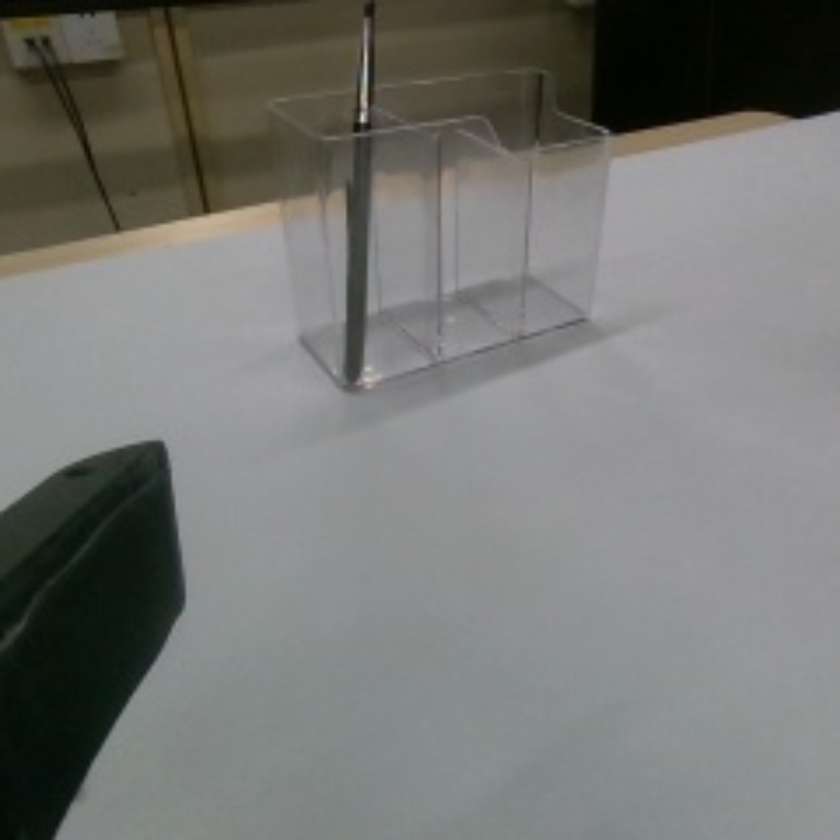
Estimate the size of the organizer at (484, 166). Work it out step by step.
Physical size ≈ 12.9 cm
Edges: (290, 247), (599, 207)
Size in the image = sqrt((599 - 290)^2 + (247 - 207)^2) = 312 px
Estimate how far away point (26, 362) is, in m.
0.329
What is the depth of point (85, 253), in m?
0.477
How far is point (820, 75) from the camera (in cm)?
127.1
